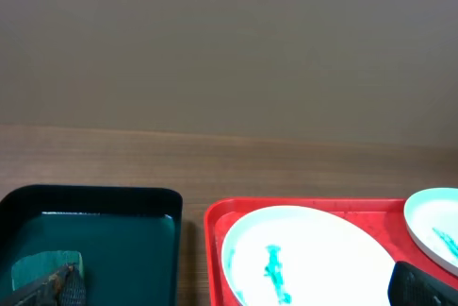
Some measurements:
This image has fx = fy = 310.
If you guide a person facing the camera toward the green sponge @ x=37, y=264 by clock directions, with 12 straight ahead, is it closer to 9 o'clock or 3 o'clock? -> 3 o'clock
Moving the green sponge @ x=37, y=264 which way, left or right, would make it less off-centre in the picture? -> Right
